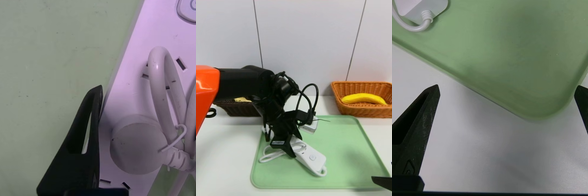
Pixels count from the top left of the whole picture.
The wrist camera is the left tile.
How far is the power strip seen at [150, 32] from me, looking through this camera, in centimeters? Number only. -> 10.7
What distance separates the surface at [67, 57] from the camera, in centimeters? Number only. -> 14.4
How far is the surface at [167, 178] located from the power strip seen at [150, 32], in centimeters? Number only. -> 11.4
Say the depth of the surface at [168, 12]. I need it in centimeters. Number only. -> 10.2
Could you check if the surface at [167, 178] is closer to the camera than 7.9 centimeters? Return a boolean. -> False
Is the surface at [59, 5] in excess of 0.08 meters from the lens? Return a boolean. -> True
